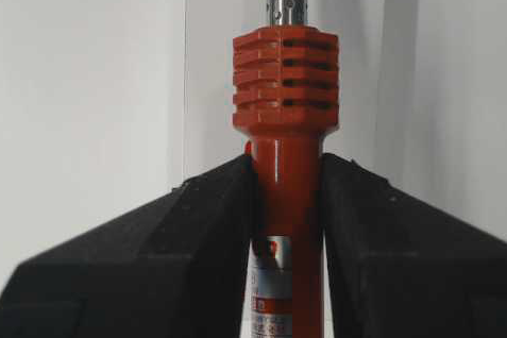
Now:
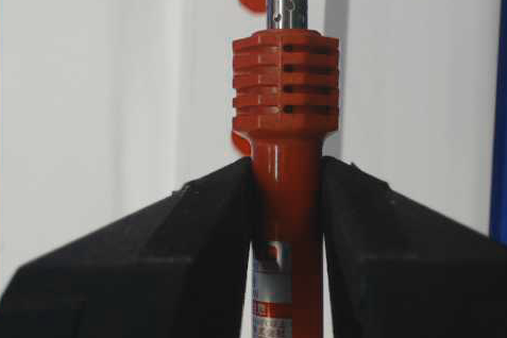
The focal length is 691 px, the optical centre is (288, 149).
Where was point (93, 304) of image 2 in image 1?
on the gripper
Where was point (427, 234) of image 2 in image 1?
on the gripper
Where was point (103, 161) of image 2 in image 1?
[41, 173]
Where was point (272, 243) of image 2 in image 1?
moved
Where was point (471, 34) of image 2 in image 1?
out of view
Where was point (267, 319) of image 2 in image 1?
moved
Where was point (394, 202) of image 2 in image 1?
on the gripper
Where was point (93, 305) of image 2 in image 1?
on the gripper
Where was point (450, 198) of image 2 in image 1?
out of view
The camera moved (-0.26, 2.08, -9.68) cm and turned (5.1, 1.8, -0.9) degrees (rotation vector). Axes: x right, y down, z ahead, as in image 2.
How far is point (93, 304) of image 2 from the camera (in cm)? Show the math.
Match in image 1: it moves with the camera, so can't triangulate
Depth ≈ 7.4 cm
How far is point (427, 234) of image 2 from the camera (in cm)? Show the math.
Match in image 1: it moves with the camera, so can't triangulate
Depth ≈ 9.3 cm
